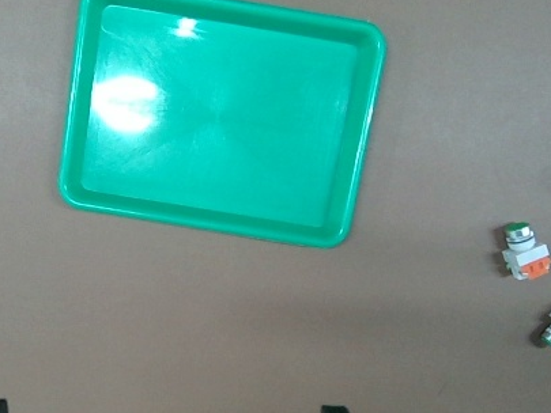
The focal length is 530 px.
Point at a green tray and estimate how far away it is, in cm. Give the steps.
Pixel: (222, 112)
Opposite edges: (71, 90), (366, 138)
Span in the image = √((366 − 71)² + (138 − 90)²) = 299 px
True span ≈ 33.5 cm
Depth = focal length × true span / span in the image = 530 × 33.5 / 299 = 59.4 cm
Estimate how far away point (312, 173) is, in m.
0.62
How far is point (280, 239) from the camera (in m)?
0.61
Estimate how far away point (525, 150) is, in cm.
61.3
